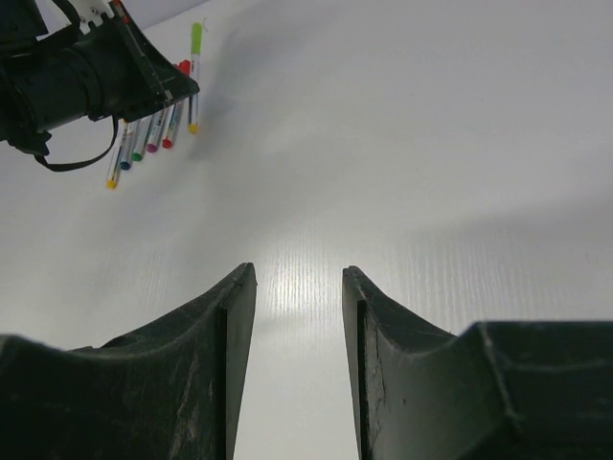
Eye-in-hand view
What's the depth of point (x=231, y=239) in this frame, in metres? 0.36 metres
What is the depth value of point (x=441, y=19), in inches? 14 inches
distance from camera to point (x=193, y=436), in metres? 0.07 metres
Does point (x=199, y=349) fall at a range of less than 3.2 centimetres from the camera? No
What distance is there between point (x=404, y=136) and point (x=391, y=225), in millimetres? 85 millimetres
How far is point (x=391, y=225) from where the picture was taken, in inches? 12 inches
